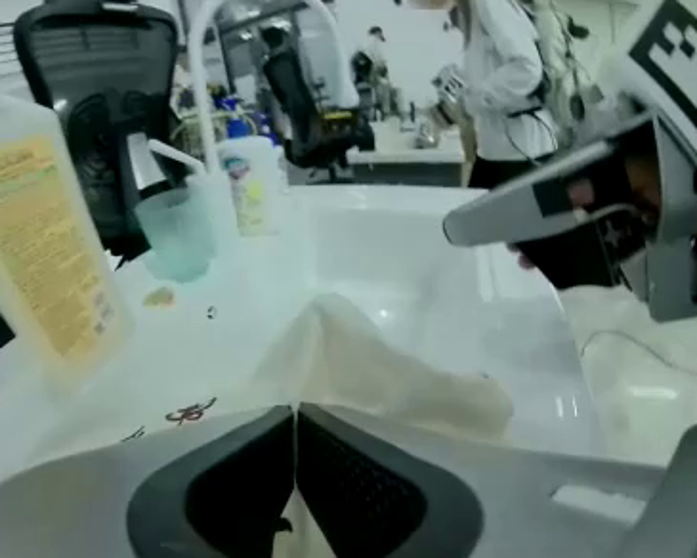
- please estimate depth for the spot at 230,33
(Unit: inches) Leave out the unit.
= 152.9
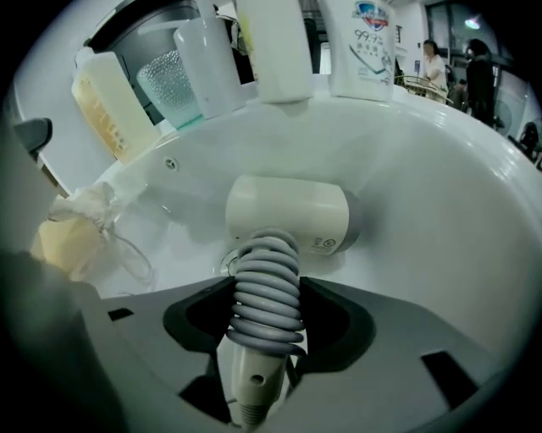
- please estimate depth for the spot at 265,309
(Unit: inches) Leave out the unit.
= 2.6
